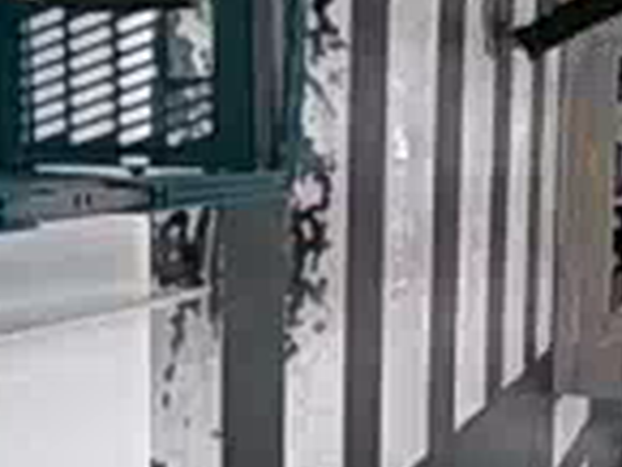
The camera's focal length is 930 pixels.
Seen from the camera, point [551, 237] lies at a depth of 20.3 feet.
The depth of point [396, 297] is 10.9 feet.
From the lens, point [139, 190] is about 1.2 feet away.
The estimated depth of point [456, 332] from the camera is 13.4 feet.
